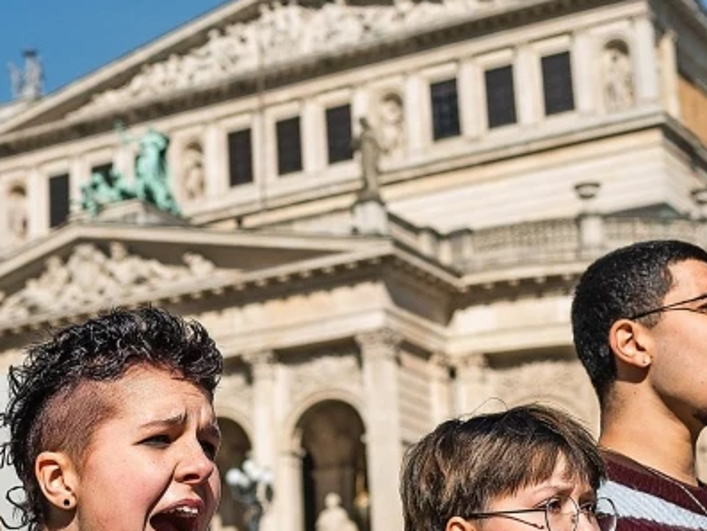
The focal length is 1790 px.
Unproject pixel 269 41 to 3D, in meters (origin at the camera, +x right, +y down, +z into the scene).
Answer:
(-2.27, -6.02, 48.69)

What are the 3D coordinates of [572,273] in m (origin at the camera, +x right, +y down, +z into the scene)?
(4.33, 0.17, 36.98)

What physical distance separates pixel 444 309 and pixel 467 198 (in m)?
6.70

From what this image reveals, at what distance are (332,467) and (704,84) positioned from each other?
15472 millimetres

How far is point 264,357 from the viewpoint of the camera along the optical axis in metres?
36.9

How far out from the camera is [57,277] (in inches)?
1535

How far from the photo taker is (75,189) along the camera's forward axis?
163 ft

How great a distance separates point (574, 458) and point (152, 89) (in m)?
46.4

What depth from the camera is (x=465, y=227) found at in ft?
139

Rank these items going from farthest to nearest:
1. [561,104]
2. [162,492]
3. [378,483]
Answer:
1. [561,104]
2. [378,483]
3. [162,492]

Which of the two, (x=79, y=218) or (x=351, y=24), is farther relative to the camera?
(x=351, y=24)

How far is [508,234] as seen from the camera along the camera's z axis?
38.8 meters

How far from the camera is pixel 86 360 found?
12.1 ft

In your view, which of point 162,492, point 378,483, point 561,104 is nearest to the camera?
point 162,492

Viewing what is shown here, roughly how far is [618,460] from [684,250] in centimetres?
60

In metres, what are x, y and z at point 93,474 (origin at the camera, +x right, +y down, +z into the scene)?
(-0.51, 0.41, 3.52)

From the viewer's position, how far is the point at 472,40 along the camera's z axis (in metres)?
46.0

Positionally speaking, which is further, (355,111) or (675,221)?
(355,111)

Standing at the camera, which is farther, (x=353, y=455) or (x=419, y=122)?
(x=419, y=122)

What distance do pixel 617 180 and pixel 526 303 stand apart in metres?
6.27

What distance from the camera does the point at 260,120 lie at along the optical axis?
4800 cm

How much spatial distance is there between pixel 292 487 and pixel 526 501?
3250 centimetres

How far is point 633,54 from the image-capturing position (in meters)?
43.8
